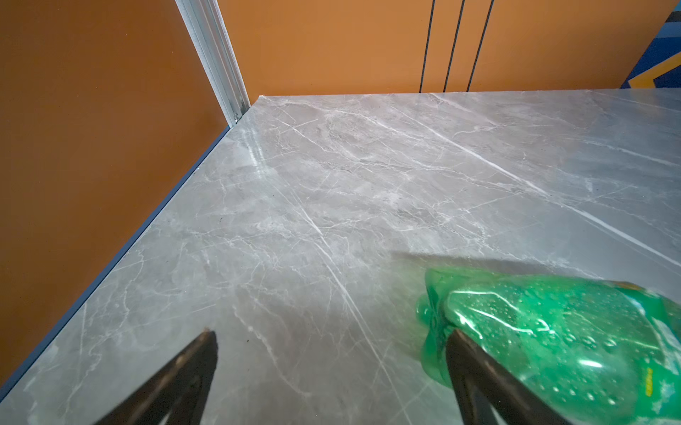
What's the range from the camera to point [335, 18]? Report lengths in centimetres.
35.6 cm
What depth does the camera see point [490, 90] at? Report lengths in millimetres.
379 mm
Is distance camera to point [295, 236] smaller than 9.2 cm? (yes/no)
no
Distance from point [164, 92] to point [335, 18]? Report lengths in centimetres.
26.7 cm
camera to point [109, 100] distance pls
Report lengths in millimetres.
271 mm
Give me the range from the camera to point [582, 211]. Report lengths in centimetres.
20.8 cm
